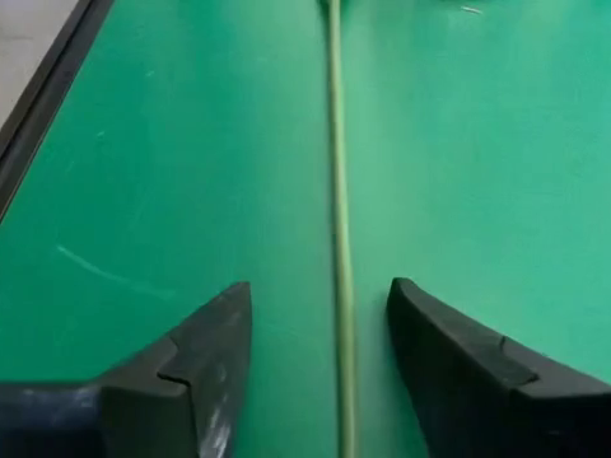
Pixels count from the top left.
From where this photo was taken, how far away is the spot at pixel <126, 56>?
6.2 inches.
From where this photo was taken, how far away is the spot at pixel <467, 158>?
5.4 inches.
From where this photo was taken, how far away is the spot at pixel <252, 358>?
4.1 inches.
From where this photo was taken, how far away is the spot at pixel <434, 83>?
6.1 inches.
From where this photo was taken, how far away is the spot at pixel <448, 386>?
2.9 inches.
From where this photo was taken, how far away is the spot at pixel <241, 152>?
5.4 inches.
